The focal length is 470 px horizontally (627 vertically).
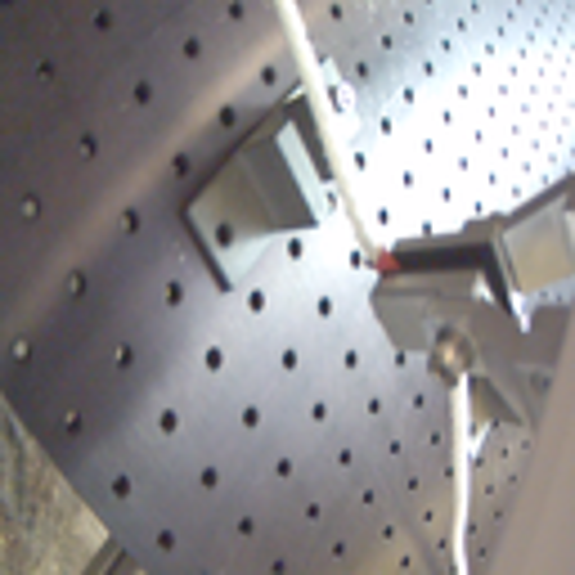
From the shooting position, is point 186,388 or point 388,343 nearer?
point 186,388

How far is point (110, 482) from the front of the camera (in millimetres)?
152

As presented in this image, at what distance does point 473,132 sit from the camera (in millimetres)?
277

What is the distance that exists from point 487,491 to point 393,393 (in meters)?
0.131

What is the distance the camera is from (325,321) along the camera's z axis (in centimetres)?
20.7

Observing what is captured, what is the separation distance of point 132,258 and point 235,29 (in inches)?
3.14

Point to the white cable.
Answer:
[330, 119]

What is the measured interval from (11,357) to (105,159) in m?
0.058

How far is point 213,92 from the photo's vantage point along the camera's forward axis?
172mm

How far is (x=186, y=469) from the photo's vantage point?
0.555 feet

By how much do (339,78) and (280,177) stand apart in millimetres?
59

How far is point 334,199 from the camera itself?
0.681ft

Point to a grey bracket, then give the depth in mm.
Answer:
(262, 190), 178 mm

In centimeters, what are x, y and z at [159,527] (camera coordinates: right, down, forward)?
(-4.9, 6.6, 16.3)

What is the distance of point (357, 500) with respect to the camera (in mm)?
222

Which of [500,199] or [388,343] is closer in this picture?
[388,343]

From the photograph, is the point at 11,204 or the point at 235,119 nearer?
the point at 11,204

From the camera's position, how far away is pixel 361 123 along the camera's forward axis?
0.218m

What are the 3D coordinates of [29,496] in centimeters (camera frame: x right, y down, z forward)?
(-36.5, 21.5, 56.6)
